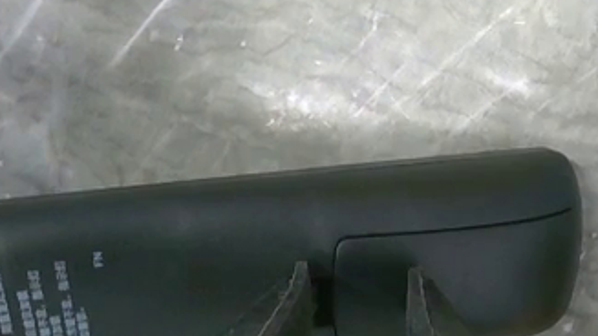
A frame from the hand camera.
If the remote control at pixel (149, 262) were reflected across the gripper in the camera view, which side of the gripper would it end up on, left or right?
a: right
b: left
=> a
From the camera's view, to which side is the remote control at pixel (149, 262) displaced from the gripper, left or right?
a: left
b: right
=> a
